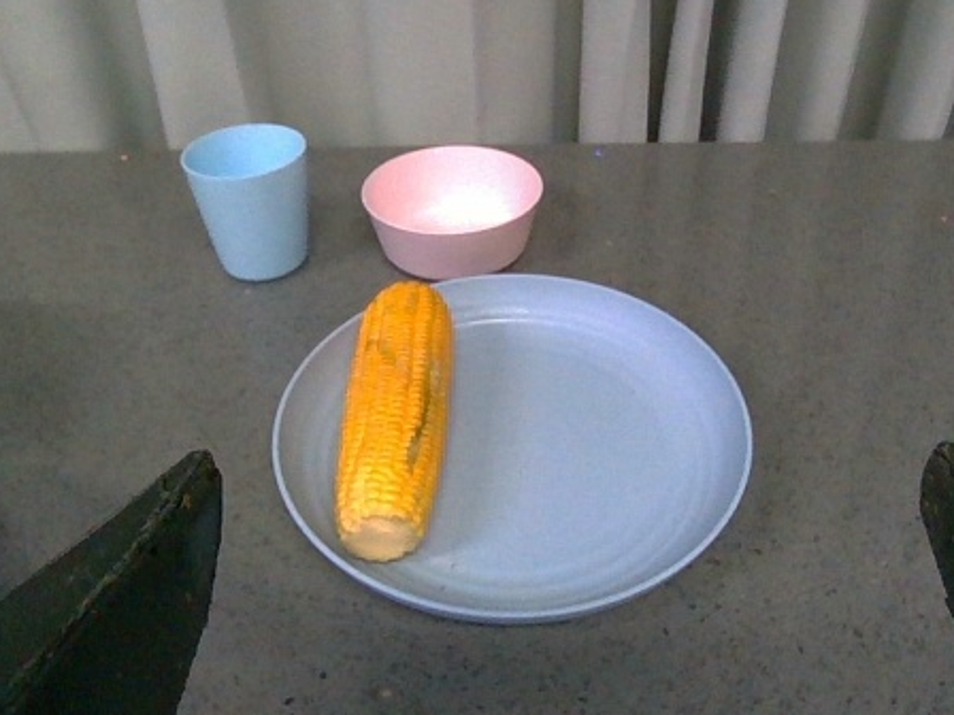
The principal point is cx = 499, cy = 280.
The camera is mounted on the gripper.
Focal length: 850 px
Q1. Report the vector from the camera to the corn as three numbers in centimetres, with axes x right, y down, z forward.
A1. (-4.5, 7.3, 36.0)

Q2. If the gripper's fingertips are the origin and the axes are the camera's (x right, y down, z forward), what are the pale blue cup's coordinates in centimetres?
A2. (-15.1, -5.5, 42.0)

